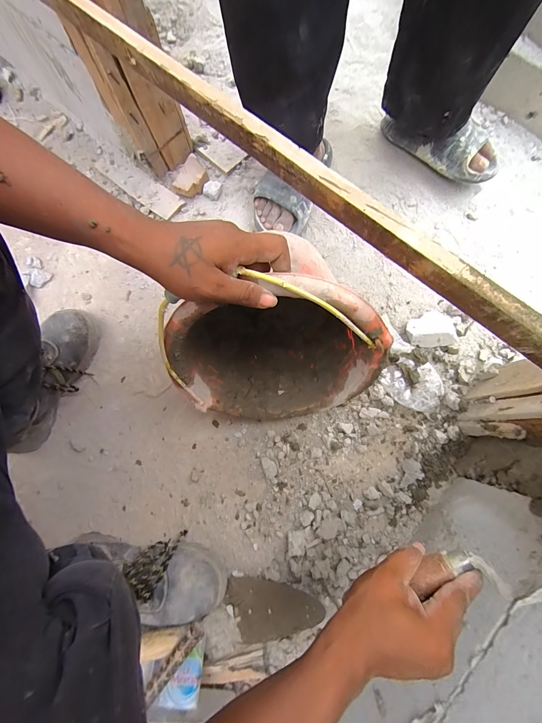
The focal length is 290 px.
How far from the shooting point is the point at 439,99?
500 mm

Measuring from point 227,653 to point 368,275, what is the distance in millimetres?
713

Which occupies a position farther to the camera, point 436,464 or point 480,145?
point 480,145

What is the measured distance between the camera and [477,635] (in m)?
0.29

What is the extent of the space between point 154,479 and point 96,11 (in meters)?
0.65

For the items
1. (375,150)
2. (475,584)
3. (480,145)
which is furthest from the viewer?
(375,150)

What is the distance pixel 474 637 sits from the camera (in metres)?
0.29

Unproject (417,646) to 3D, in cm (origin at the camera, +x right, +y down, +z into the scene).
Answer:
(11.2, 21.8, 22.1)

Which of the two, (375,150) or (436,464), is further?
(375,150)

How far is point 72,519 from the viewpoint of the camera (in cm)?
51.4

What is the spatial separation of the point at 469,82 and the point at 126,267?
0.68 m

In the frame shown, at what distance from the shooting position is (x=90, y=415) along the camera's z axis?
547 mm

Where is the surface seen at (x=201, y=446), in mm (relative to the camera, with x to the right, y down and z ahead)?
(-127, 156, 531)

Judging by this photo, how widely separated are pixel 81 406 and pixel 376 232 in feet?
1.89

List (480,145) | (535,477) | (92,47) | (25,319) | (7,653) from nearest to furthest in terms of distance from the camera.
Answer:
(7,653), (25,319), (535,477), (92,47), (480,145)

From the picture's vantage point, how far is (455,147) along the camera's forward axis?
22.61 inches

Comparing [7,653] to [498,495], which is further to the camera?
[498,495]

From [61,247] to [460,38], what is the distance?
0.79 metres

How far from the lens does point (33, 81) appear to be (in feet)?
2.42

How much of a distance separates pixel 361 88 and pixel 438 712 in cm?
109.3

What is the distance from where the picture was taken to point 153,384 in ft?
1.82

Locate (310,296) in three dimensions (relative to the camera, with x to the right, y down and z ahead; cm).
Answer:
(3.7, -6.2, 27.6)

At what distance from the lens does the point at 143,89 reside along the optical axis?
1.629ft
